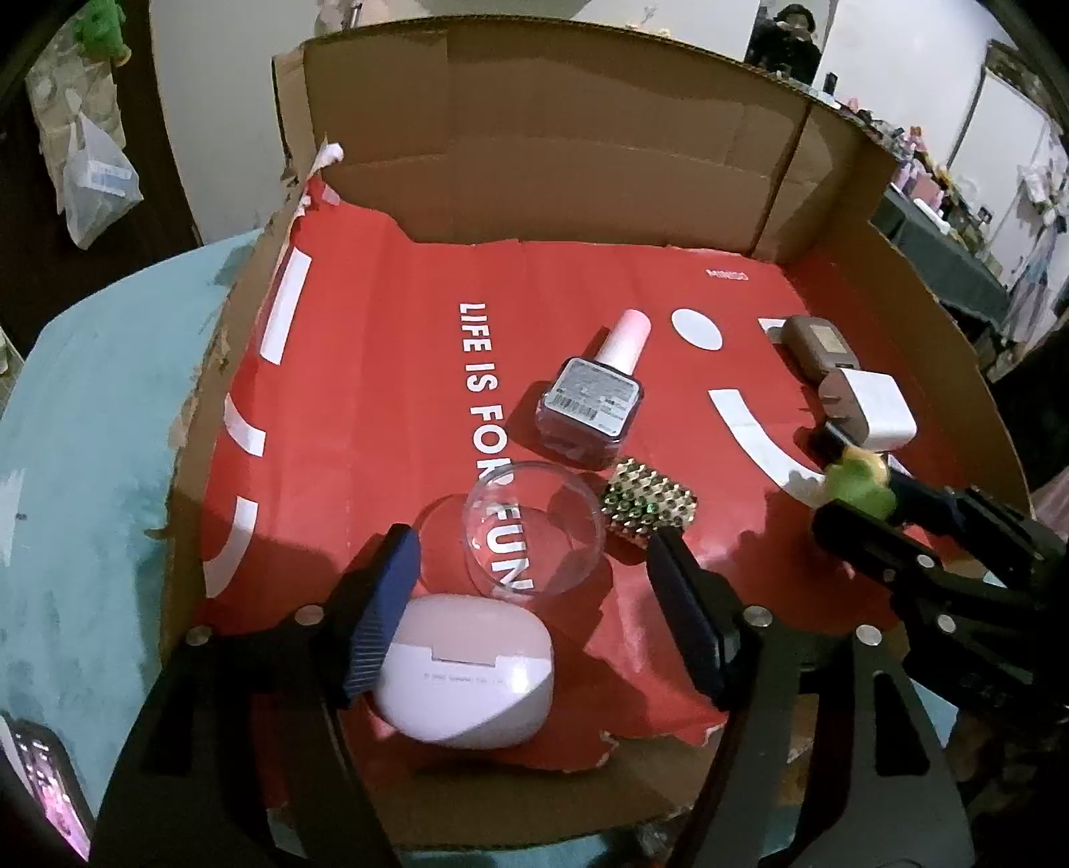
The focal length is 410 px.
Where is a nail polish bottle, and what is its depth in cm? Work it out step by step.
Position in the image: (584, 414)
Endpoints: (562, 367), (641, 401)
Apparent size = sqrt((641 - 562)^2 + (401 - 367)^2) = 86 px
Physical size ≈ 3.2 cm
Distance = focal length * physical size / apparent size = 410 * 3.2 / 86 = 15.3 cm
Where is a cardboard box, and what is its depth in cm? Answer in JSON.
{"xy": [469, 127], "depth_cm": 16.4}
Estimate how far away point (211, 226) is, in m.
0.96
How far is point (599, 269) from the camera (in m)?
0.22
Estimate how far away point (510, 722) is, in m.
0.09
